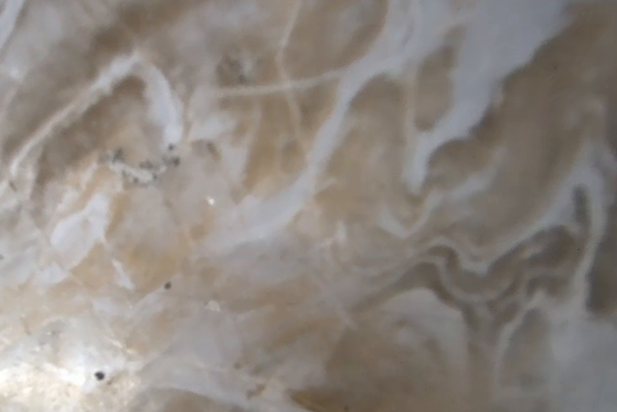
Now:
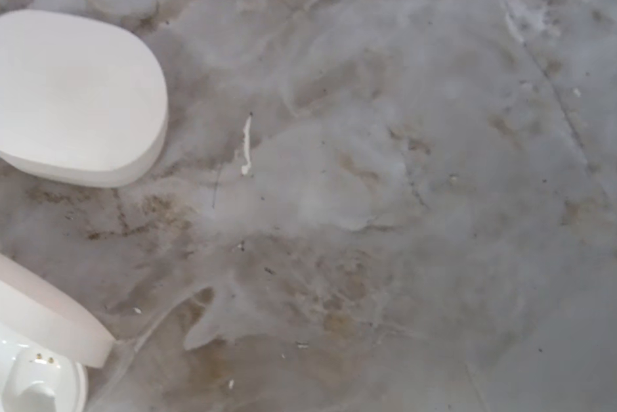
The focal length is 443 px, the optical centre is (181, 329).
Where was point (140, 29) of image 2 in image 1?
out of view
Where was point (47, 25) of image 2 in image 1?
out of view
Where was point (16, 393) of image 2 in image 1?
out of view
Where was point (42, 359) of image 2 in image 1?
out of view
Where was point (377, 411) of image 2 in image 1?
out of view
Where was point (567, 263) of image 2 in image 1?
out of view
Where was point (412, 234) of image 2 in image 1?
out of view
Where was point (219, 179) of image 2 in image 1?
out of view
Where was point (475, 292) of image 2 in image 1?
out of view
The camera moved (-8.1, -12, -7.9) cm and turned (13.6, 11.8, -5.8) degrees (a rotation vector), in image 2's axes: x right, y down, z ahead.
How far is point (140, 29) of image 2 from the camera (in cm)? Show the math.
Same point in image 1: out of view, so can't triangulate
Depth: about 15.1 cm
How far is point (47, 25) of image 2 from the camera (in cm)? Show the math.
Same point in image 1: out of view, so can't triangulate
Depth: about 12.5 cm
